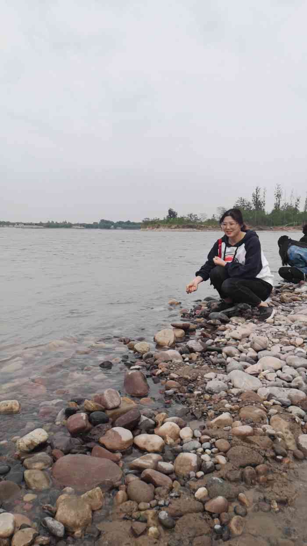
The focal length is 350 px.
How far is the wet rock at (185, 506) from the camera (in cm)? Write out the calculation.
Edges: (167, 511), (201, 503)
True size ≈ 18.7 cm
Size in the image = sqrt((201 - 167)^2 + (511 - 503)^2) = 35 px
Depth = focal length * true size / size in the image = 350 * 18.7 / 35 = 187.0 cm
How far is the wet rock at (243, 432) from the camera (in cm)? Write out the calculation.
Edges: (231, 433), (253, 429)
True size ≈ 15.8 cm
Size in the image = sqrt((253 - 231)^2 + (433 - 429)^2) = 22 px
Depth = focal length * true size / size in the image = 350 * 15.8 / 22 = 251.4 cm
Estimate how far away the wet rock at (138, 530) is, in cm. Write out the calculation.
Edges: (130, 527), (147, 527)
True size ≈ 8.3 cm
Size in the image = 147 - 130 = 17 px
Depth = focal length * true size / size in the image = 350 * 8.3 / 17 = 170.9 cm
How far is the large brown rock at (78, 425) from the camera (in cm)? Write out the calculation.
Edges: (66, 427), (88, 419)
True size ≈ 17.6 cm
Size in the image = sqrt((88 - 66)^2 + (427 - 419)^2) = 23 px
Depth = focal length * true size / size in the image = 350 * 17.6 / 23 = 267.8 cm
